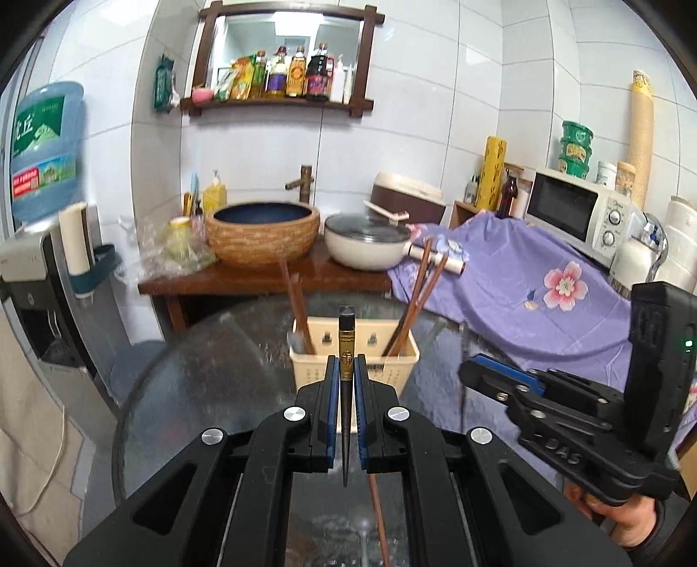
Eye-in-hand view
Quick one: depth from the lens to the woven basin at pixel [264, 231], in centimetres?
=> 68.1 centimetres
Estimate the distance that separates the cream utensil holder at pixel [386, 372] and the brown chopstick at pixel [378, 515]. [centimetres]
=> 18.7 centimetres
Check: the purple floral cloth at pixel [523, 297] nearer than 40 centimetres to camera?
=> nope
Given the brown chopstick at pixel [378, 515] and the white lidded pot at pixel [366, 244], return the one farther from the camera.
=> the white lidded pot
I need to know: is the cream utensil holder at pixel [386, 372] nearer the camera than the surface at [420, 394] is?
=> yep
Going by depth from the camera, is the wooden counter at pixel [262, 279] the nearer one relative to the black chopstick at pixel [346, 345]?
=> nope
